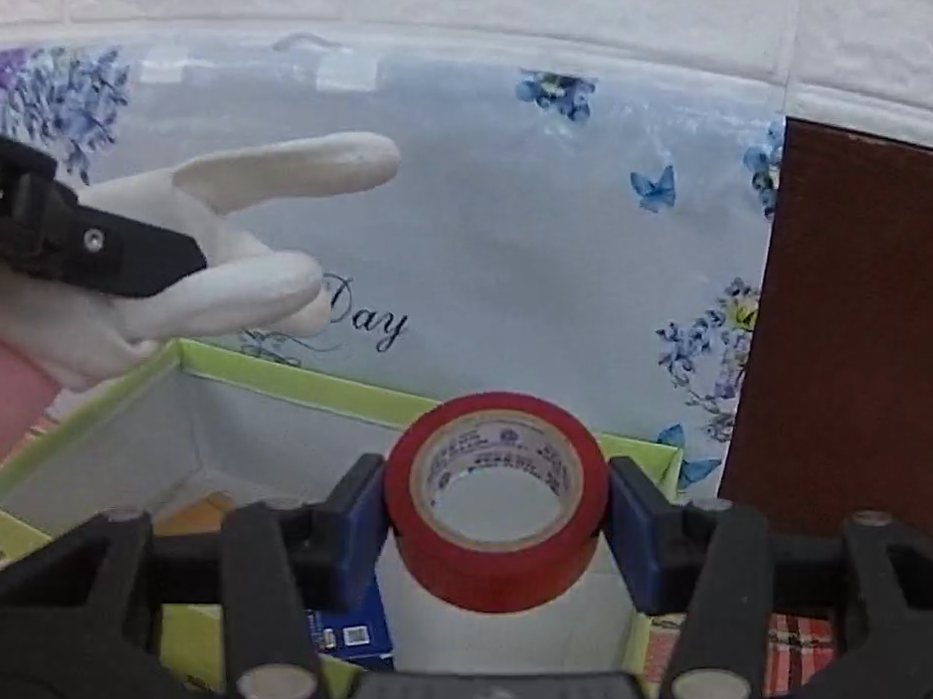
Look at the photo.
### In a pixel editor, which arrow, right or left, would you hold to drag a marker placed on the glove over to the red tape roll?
Right

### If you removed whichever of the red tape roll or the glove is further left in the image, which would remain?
The red tape roll

